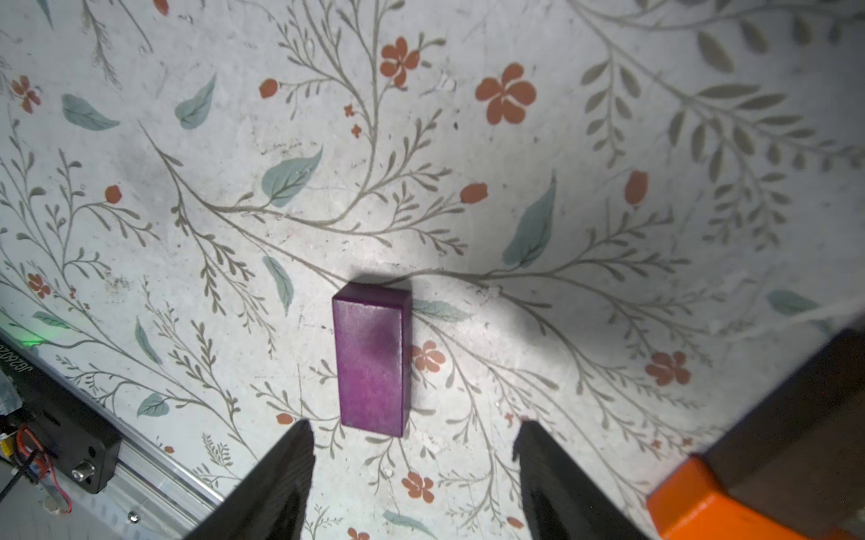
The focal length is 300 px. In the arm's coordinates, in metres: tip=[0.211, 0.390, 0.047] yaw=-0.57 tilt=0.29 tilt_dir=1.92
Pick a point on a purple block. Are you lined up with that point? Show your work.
Purple block: pixel (372, 362)
Where the gripper would land: (442, 366)
Gap right in the image ≈ -0.025 m
Gap up in the image ≈ 0.008 m
Image right, in the arm's axes = (cos(yaw), sin(yaw)) = (cos(-0.57), sin(-0.57)) = (0.842, -0.540)
Image up, in the arm's axes = (-sin(yaw), cos(yaw)) = (0.540, 0.842)
Move = gap right × image right + gap up × image up = -0.025 × (0.842, -0.540) + 0.008 × (0.540, 0.842) = (-0.017, 0.020) m
Goal = tip + move = (0.211, 0.390) + (-0.017, 0.020) = (0.194, 0.410) m
Distance to move = √((-0.017)² + 0.020²) = 0.026 m
Lined up (within 0.02 m)? 0.026 ≥ 0.02, so no
